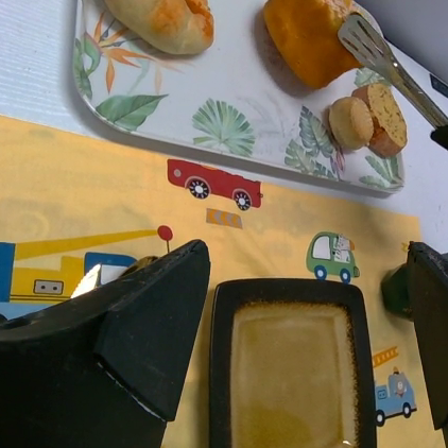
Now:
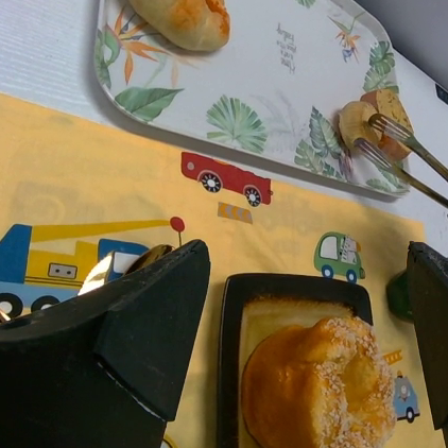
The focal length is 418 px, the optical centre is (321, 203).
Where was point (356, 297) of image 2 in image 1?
[349, 297]
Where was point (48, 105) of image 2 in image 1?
[27, 119]
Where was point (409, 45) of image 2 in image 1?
[401, 36]
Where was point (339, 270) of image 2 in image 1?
[332, 269]
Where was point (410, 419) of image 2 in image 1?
[406, 415]
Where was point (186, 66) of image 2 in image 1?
[169, 71]
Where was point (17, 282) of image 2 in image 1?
[2, 301]
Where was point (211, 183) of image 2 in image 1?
[199, 189]
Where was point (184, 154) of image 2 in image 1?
[170, 161]
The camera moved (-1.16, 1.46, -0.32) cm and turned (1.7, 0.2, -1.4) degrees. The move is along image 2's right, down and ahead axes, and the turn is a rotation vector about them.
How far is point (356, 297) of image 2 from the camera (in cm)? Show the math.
Same point in image 1: (349, 297)
Lens distortion: small
Corrected for the turn = (349, 297) rotated by (-1.7, -0.2, 1.4) degrees = (345, 311)
Shift in y = 311 − 297 = 14 px
Pixels from centre = 311 − 203 = 108 px
Depth = (focal length × move down − pixels from centre × move ahead) ÷ shift = (418 × 1.46 − 108 × (-0.32)) ÷ 14 = (610.28 − (-34.56)) ÷ 14 = 644.84 ÷ 14 = 46.1 cm
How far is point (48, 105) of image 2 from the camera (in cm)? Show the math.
Same point in image 1: (27, 119)
Lens distortion: small
Corrected for the turn = (27, 119) rotated by (-1.7, -0.2, 1.4) degrees = (28, 125)
Shift in x = 28 − 48 = -20 px
Pixels from centre = 28 − 321 = -293 px
Depth = (focal length × move right − pixels from centre × move ahead) ÷ shift = (418 × (-1.16) − (-293) × (-0.32)) ÷ (-20) = (-484.88 − 93.76) ÷ (-20) = -578.64 ÷ (-20) = 28.9 cm
